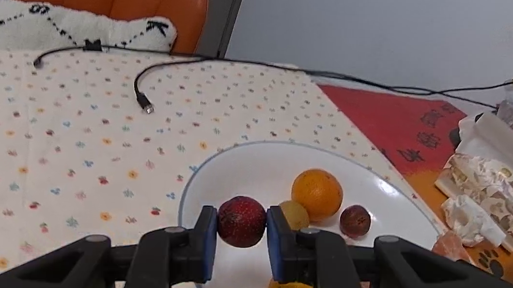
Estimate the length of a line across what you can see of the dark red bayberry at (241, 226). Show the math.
True size ≈ 2.2 cm
Opposite edges: (241, 196), (241, 248)
Apparent size = 248 - 196 = 52 px
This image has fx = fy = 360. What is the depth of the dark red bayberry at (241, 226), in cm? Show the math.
Distance = focal length · true size / apparent size = 360 · 2.2 / 52 = 15.2 cm
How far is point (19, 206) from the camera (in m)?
0.209
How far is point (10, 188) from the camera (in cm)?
21.9
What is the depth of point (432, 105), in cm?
70.7
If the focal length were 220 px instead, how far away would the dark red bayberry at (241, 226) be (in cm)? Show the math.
Distance = focal length · true size / apparent size = 220 · 2.2 / 52 = 9.3 cm
